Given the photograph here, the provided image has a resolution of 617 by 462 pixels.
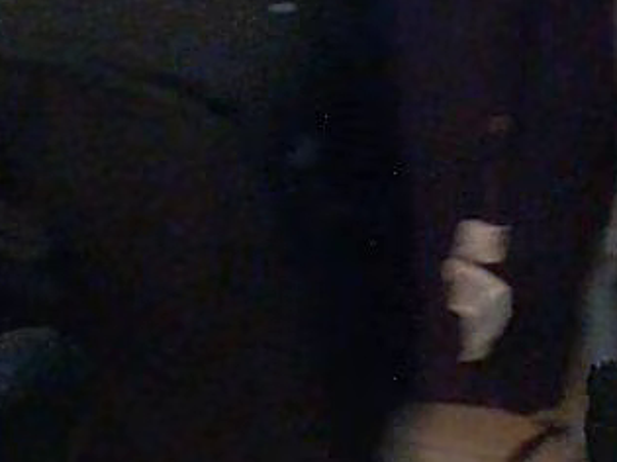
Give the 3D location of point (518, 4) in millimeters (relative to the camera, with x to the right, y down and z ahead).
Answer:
(145, -157, 582)

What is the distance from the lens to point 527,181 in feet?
2.174

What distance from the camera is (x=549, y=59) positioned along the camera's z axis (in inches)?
23.43

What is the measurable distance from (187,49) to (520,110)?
0.931ft

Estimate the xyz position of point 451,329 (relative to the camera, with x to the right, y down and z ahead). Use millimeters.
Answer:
(141, 99, 792)

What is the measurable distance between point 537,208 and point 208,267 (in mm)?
315

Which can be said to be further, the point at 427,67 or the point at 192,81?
the point at 427,67

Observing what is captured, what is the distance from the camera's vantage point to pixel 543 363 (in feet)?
2.668

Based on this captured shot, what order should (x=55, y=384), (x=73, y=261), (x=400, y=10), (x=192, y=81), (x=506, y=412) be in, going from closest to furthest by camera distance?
1. (x=55, y=384)
2. (x=192, y=81)
3. (x=73, y=261)
4. (x=400, y=10)
5. (x=506, y=412)

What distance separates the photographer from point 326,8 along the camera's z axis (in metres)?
0.545

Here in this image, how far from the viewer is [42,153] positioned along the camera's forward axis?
48.4cm

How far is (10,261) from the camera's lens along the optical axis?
21.46 inches

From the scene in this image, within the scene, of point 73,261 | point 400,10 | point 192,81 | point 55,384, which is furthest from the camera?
point 400,10

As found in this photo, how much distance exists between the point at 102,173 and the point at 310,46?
0.155 m

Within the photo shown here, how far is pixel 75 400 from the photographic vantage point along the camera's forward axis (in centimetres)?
9.1

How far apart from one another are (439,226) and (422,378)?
0.737 ft

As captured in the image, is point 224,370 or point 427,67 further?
point 427,67

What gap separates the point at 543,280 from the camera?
0.730 metres

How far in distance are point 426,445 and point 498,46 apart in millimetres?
470

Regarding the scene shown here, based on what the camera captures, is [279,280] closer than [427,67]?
Yes

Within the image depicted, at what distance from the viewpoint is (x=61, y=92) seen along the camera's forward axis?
18.10 inches

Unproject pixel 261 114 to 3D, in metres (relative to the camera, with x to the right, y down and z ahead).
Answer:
(-0.027, -0.066, 0.464)

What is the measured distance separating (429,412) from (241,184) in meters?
0.550
